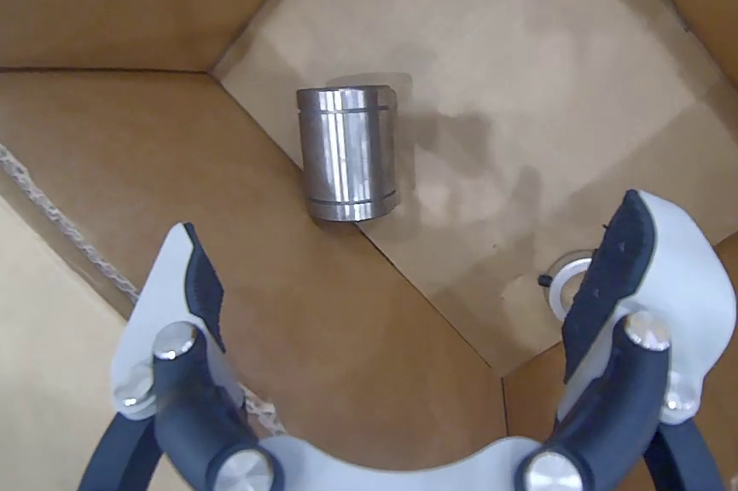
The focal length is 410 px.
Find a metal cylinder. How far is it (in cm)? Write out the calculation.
Pixel: (352, 153)
Edge pixels: (345, 83), (356, 224)
Size in the image = sqrt((356 - 345)**2 + (224 - 83)**2) = 141 px
Real size ~ 7.3 cm
Distance from the camera = focal length * real size / size in the image = 410 * 7.3 / 141 = 21.2 cm
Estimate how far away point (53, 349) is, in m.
0.125
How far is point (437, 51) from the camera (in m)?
0.234
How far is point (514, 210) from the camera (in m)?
0.255
